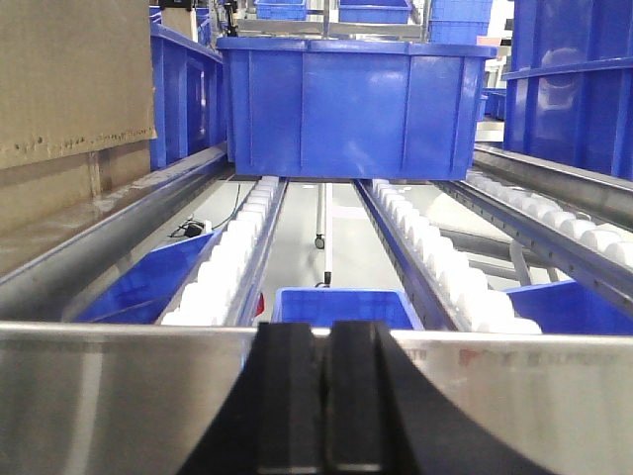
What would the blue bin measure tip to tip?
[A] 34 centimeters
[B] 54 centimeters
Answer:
A
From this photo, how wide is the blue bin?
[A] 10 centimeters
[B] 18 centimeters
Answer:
B
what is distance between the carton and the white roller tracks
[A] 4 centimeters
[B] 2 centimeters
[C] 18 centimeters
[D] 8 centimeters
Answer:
C
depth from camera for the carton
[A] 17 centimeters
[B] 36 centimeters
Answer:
B
